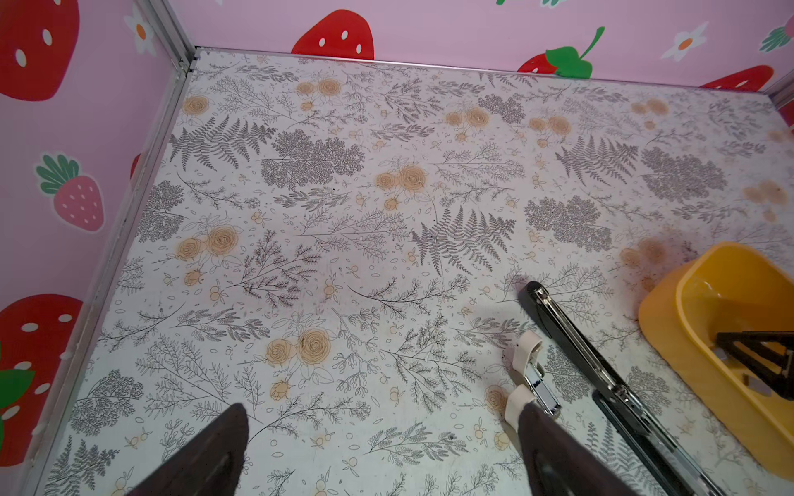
How far past the fingertips, in the pointing direction, is the shallow yellow plastic tray seen at [679, 317] (mm)?
178 millimeters along the approach axis.
Which way must you shift to be aligned with the shallow yellow plastic tray seen at [679, 317]: left or right?
Right, judging by the image.
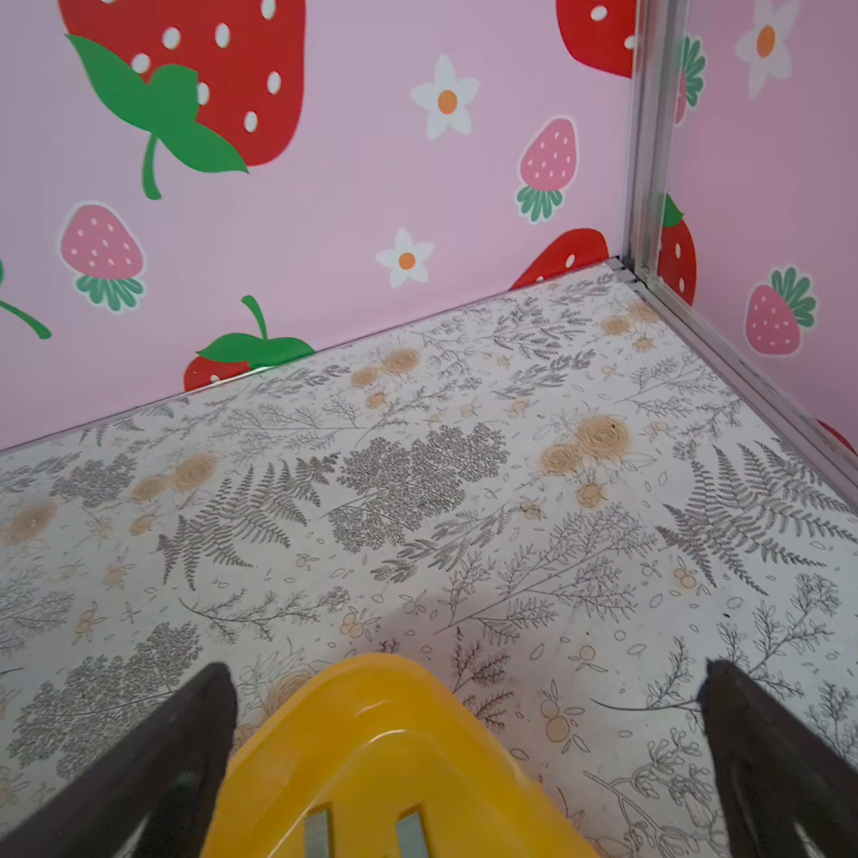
How far past the fingertips, in the pointing direction, is the yellow plastic tray seen at [375, 748] (mm)?
98 millimeters along the approach axis.
Which way must you shift to be aligned with the yellow plastic tray seen at [375, 748]: left or right?
Left, judging by the image.
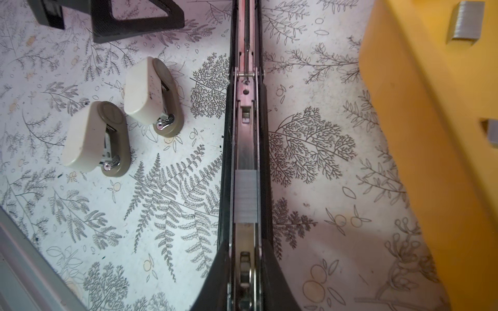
Which way must you shift to be aligned with the yellow tray seen at [431, 80]: left or right?
Right, judging by the image.
